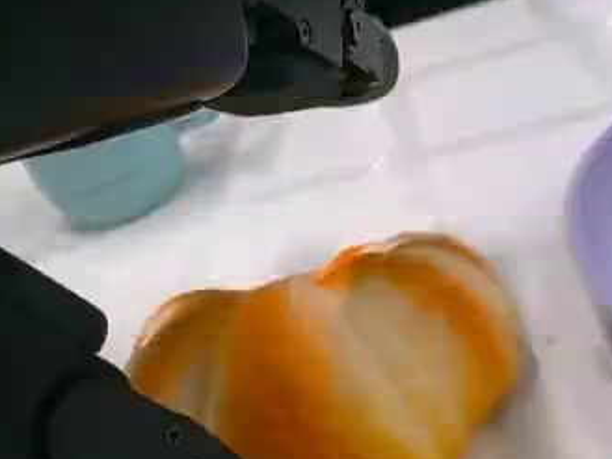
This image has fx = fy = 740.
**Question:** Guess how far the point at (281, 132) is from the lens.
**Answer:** 37.5 centimeters

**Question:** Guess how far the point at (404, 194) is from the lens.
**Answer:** 28.7 centimeters

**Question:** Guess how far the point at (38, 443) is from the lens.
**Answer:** 9.3 centimeters

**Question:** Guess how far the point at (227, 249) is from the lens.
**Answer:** 28.9 centimeters

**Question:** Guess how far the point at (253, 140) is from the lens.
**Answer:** 37.9 centimeters

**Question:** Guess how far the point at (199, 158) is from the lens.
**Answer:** 37.8 centimeters

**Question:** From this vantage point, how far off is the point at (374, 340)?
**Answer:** 15.8 centimeters

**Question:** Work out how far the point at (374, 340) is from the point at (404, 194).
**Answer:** 13.7 centimeters

